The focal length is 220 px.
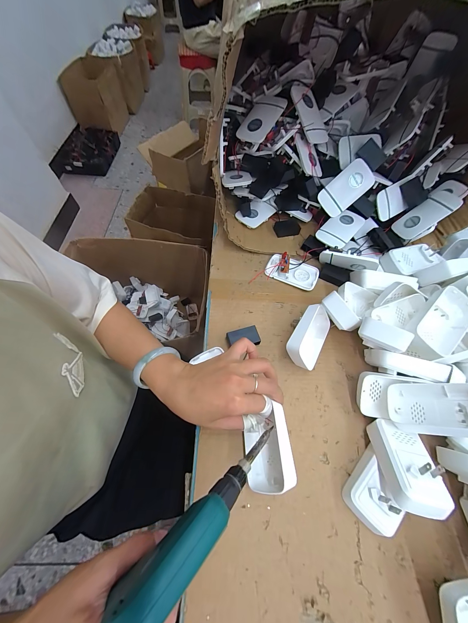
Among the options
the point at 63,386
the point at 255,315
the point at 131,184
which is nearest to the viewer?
the point at 63,386

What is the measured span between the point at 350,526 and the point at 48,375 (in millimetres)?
366

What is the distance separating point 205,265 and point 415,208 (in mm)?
742

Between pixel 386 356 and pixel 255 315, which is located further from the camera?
pixel 255 315

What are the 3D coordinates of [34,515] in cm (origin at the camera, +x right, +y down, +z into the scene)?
(-19.8, 20.3, 22.3)

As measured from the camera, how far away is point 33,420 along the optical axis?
0.621ft

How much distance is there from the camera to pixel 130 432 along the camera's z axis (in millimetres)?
423

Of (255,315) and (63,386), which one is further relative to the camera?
(255,315)

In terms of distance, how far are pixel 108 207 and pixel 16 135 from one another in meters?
0.519

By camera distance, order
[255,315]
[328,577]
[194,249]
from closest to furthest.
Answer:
[328,577] → [255,315] → [194,249]

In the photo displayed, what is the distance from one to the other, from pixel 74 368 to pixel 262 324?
0.861 ft

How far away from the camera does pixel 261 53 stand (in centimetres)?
45.8

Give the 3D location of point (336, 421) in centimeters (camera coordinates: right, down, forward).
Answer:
(14.5, 15.5, 31.7)

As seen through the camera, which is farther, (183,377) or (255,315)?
(255,315)

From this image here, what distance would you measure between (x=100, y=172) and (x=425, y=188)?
2.056 m

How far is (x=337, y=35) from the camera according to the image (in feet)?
1.454

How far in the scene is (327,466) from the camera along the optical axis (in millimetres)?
291

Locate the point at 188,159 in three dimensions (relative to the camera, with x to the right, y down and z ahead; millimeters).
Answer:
(-249, -837, 1235)

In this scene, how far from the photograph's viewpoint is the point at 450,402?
278 millimetres

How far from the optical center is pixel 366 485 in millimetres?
264

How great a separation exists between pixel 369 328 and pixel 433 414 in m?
0.135

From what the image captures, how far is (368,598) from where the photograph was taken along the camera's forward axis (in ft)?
0.779

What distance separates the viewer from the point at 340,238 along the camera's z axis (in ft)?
1.398
